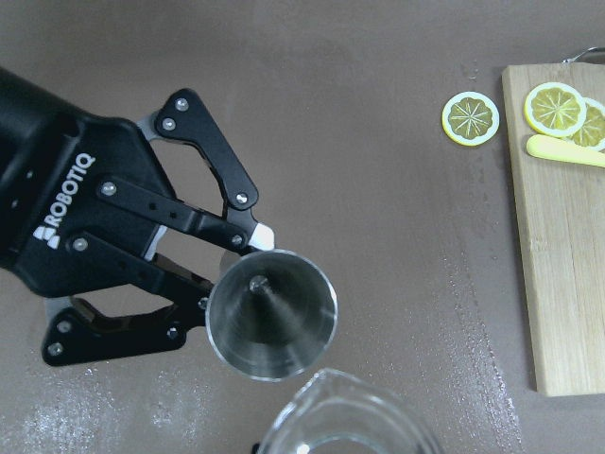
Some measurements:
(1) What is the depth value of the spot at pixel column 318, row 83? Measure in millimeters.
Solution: 462 millimeters.
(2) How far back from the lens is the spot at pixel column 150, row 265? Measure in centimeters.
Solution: 19 centimeters.
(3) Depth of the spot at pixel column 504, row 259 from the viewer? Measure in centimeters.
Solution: 44 centimeters.
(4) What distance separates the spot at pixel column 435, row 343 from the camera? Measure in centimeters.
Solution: 43 centimeters.
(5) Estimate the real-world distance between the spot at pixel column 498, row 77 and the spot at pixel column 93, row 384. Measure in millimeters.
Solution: 517 millimeters.
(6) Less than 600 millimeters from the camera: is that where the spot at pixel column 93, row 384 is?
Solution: Yes.
